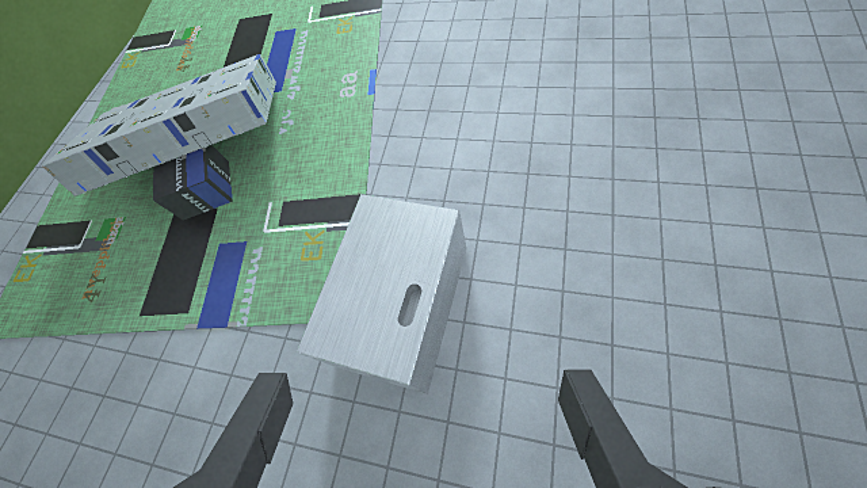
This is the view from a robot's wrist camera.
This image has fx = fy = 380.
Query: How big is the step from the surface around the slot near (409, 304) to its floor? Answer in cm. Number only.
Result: 1
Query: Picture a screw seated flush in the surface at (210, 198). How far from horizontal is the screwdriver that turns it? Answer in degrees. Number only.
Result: 0
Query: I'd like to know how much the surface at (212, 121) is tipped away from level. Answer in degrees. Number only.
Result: 68
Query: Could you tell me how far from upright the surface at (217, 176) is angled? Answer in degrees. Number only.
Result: 0
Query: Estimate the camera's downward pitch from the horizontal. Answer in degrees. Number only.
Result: 63
